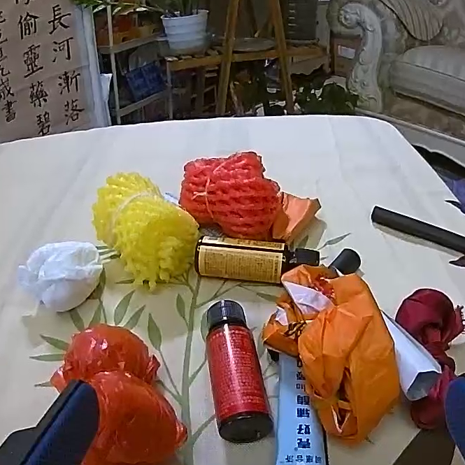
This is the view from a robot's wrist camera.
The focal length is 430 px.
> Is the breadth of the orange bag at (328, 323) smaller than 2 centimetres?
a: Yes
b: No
b: No
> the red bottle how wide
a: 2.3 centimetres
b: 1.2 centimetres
a: 2.3 centimetres
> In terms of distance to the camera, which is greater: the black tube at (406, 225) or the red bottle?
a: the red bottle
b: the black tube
b: the black tube
